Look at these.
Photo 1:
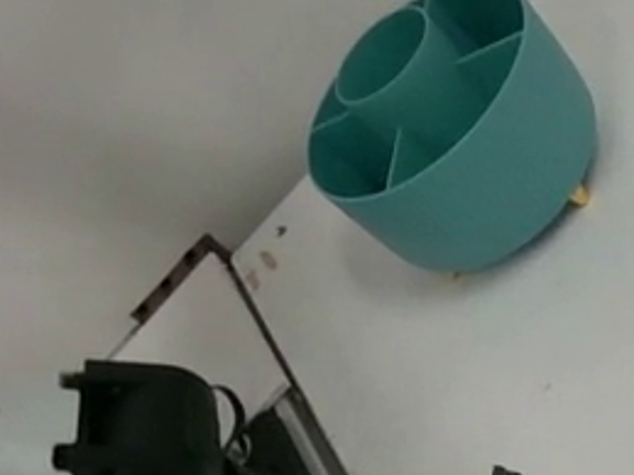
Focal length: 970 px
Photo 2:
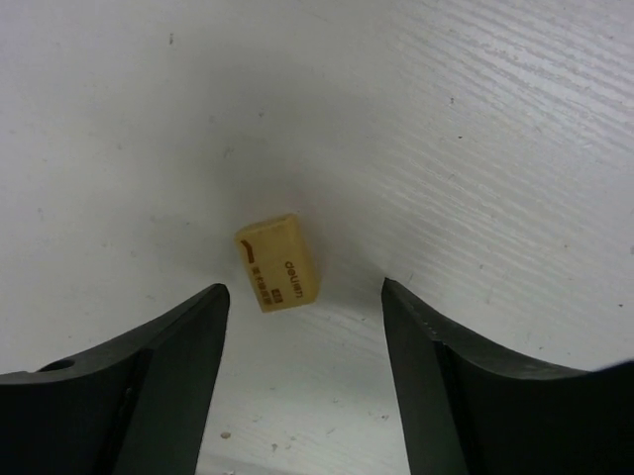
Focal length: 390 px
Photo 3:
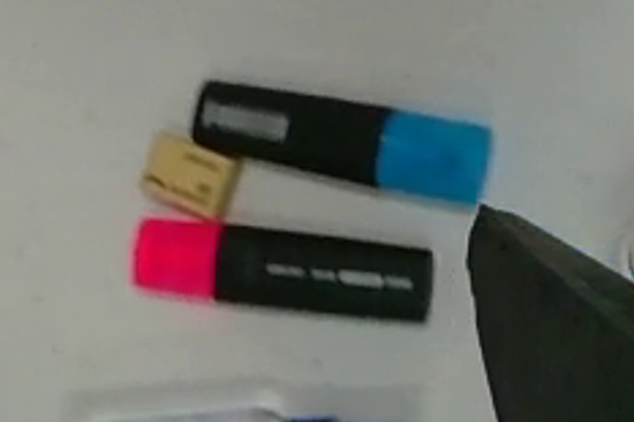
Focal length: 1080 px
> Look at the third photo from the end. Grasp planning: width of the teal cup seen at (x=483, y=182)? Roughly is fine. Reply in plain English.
The breadth of the teal cup seen at (x=483, y=182) is about 136 mm.
